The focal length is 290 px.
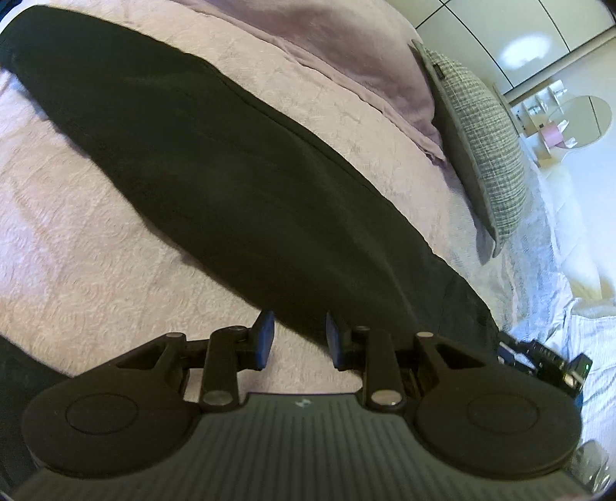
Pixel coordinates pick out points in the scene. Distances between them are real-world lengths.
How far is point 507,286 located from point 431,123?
379mm

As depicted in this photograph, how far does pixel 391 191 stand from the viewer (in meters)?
0.374

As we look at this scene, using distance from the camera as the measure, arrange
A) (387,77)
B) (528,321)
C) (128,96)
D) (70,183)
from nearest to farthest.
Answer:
(70,183) → (128,96) → (387,77) → (528,321)

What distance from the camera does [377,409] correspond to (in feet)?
0.200

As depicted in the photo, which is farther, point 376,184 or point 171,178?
point 376,184

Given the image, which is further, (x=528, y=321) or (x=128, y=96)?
(x=528, y=321)

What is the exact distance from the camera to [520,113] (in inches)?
52.71

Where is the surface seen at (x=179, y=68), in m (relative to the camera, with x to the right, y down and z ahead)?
(-0.136, -0.192, 0.233)

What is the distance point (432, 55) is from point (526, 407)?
1.838 feet

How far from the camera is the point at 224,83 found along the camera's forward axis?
0.261 meters

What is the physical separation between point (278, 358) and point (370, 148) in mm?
296

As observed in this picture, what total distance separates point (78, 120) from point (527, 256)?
0.936 metres

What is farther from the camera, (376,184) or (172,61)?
(376,184)

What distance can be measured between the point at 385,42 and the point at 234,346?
48.7 centimetres

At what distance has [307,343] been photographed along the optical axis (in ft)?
0.758

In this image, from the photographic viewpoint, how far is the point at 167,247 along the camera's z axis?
198 mm

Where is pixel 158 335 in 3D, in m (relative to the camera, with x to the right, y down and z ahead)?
(-0.105, 0.057, 0.173)

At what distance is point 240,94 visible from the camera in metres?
0.268

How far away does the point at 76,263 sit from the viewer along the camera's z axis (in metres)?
0.152

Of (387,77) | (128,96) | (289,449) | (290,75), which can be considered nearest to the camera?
(289,449)

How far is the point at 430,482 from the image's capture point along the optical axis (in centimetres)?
3.7

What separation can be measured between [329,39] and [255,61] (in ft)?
0.440

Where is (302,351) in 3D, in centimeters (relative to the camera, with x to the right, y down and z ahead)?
(-0.6, 8.1, 22.7)
